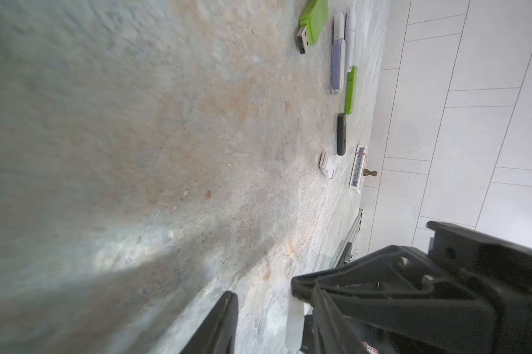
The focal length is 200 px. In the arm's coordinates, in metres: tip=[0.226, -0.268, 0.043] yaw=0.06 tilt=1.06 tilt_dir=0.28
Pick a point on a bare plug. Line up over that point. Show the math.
Bare plug: at (310, 23)
Going straight down, the gripper lands at: (230, 275)
Offset right in the image ≈ 0.082 m
Offset up in the image ≈ 0.137 m
Image right, in the arm's axes = (cos(yaw), sin(yaw)) = (cos(0.06), sin(0.06)) = (0.998, 0.060)
Image up, in the arm's axes = (-sin(yaw), cos(yaw)) = (-0.060, 0.998)
Move = offset right × image right + offset up × image up = 0.082 × (0.998, 0.060) + 0.137 × (-0.060, 0.998) = (0.074, 0.142) m
Goal = tip + move = (0.226, -0.268) + (0.074, 0.142) = (0.300, -0.126) m
Length of the move = √(0.074² + 0.142²) = 0.160 m
Lined up before the move (within 0.02 m)? 0.160 ≥ 0.02, so no
